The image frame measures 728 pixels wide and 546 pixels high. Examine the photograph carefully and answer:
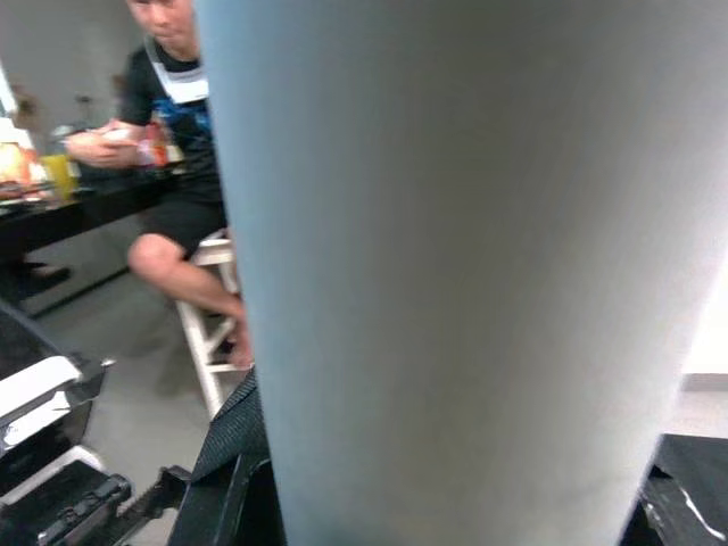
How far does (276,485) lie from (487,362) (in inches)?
1.45

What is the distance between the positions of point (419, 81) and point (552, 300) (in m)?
0.023

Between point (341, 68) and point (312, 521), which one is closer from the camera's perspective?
point (341, 68)

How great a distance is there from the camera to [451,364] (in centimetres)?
4.6

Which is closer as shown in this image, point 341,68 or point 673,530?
point 341,68

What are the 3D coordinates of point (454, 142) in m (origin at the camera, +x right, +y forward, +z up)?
(0.007, 0.038, 0.010)

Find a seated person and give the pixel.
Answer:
[183,216]

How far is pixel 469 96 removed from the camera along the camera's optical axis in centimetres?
3.6

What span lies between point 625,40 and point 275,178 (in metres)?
0.031

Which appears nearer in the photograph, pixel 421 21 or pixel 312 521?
pixel 421 21

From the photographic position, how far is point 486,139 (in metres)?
0.037

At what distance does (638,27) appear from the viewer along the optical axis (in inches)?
1.37

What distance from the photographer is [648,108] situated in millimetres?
37

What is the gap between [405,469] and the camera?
0.172 feet

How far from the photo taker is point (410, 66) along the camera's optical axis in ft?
0.119

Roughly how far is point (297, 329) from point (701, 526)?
59mm

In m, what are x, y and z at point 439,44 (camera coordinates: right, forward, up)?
(0.006, 0.035, 0.017)

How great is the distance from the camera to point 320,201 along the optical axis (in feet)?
0.141
